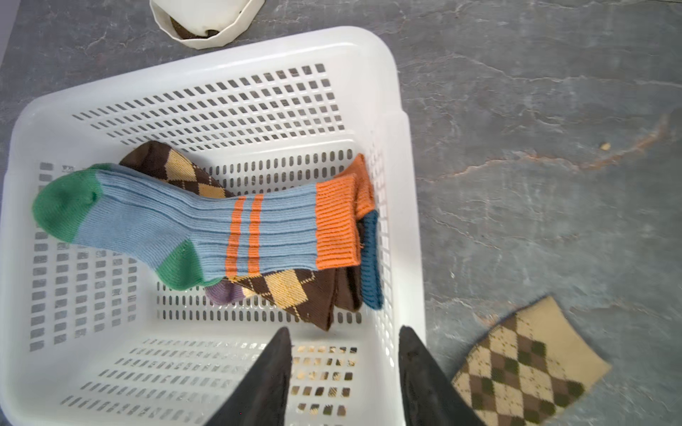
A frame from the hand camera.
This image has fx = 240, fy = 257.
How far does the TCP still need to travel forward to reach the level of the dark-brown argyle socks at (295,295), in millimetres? about 101 mm
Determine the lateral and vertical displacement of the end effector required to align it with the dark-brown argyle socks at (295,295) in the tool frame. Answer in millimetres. left: 45 mm and down: 78 mm
